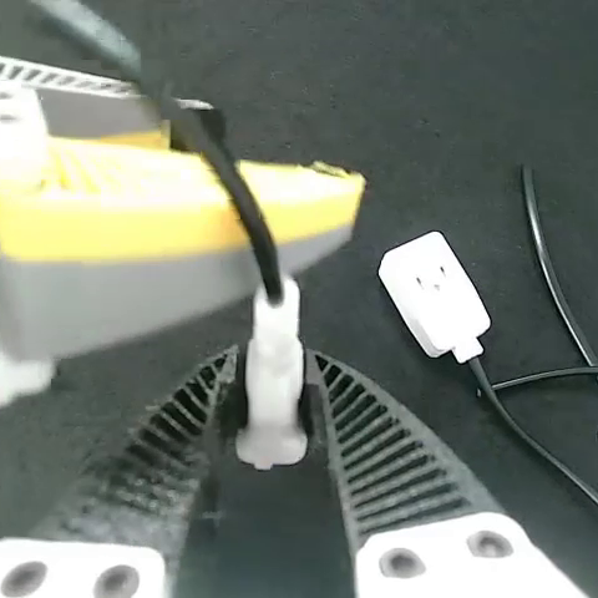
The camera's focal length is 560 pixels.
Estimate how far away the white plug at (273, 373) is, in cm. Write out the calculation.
True size ≈ 1.3 cm
Opposite edges: (246, 373), (303, 373)
Size in pixels = 303 − 246 = 57 px
Depth = focal length × true size / size in pixels = 560 × 1.3 / 57 = 12.8 cm
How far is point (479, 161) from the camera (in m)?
0.28
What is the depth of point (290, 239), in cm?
8.7
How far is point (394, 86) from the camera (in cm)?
29.4
